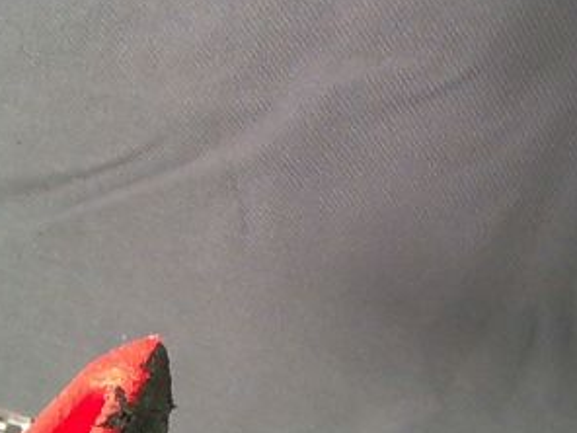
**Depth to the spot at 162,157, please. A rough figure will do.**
Its depth is about 18cm.

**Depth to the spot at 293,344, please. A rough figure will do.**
Its depth is about 20cm.

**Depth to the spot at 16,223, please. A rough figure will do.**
Its depth is about 20cm.

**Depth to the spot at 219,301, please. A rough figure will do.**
Its depth is about 20cm.

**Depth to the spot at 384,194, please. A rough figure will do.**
Its depth is about 18cm.

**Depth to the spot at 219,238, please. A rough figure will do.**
Its depth is about 19cm.

